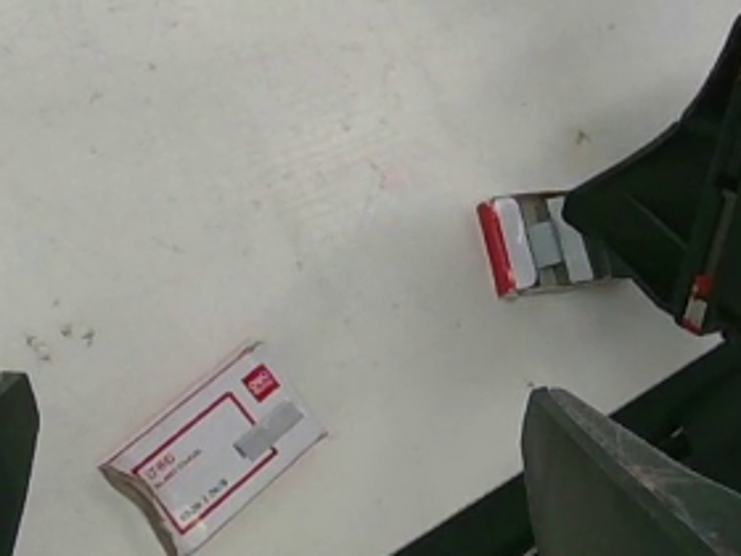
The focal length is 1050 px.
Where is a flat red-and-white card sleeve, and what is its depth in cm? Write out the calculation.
Location: (215, 451)
Edges: (145, 511), (290, 390)
Size in pixels = sqrt((290 - 145)**2 + (511 - 390)**2) = 189 px
Real size ~ 6.2 cm
Depth = focal length * real size / size in pixels = 1050 * 6.2 / 189 = 34.4 cm
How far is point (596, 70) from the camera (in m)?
0.457
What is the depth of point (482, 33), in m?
0.437
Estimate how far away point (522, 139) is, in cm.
43.2
